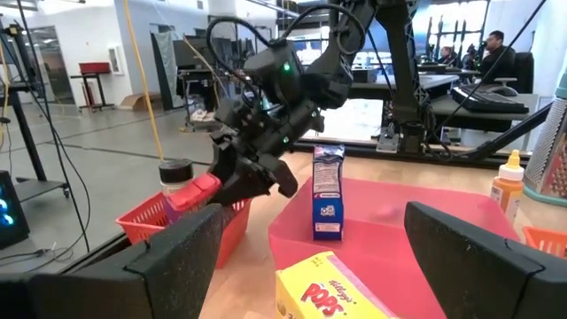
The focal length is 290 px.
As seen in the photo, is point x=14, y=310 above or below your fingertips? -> Point x=14, y=310 appears below the fingertips in the photo.
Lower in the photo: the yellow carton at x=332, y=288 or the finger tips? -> In the photo, the yellow carton at x=332, y=288 appears lower than the finger tips.
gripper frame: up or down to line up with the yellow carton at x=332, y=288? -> Go down.
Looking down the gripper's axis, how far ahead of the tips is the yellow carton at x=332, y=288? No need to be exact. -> 3 cm or so.
